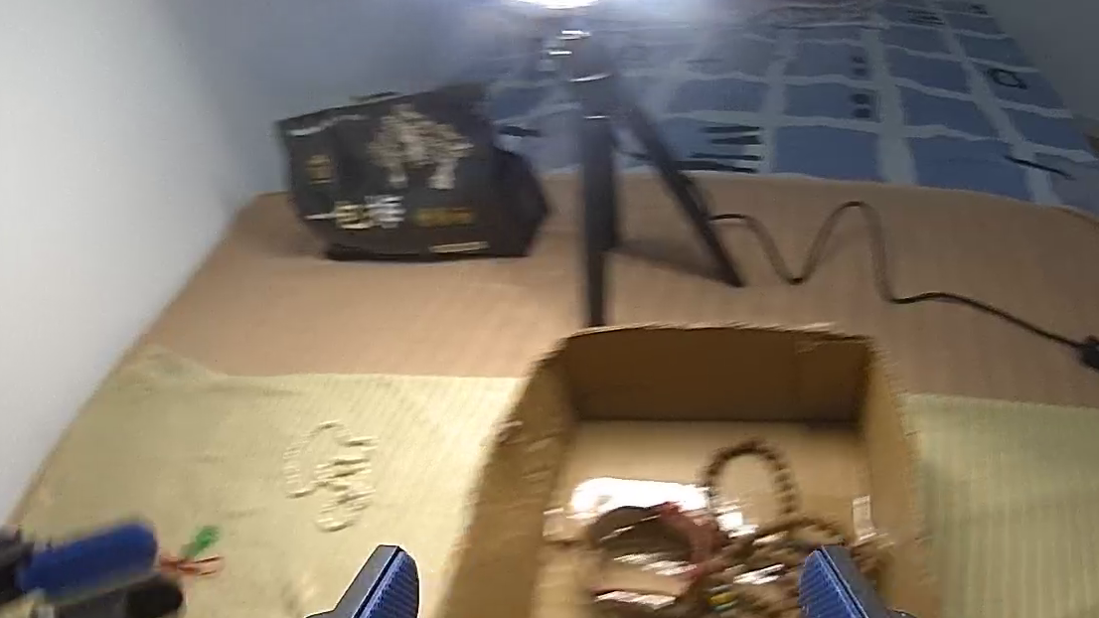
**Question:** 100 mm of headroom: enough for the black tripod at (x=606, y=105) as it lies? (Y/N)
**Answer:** N

